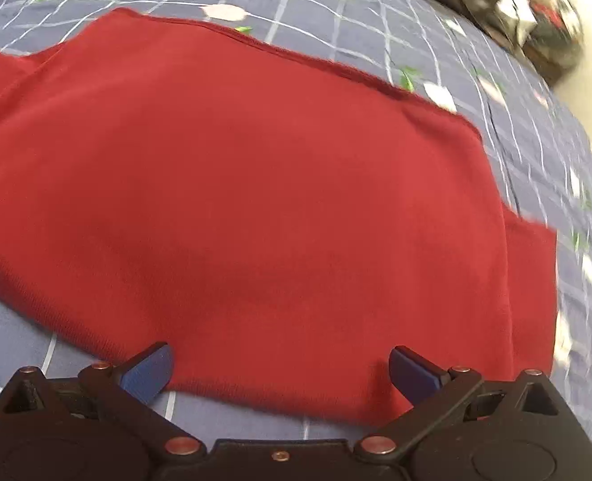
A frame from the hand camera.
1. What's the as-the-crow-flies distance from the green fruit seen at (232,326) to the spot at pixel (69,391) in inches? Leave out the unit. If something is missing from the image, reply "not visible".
not visible
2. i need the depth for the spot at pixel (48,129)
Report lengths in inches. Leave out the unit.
6.7
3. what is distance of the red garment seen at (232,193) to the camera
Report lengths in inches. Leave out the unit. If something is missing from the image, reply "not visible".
7.2
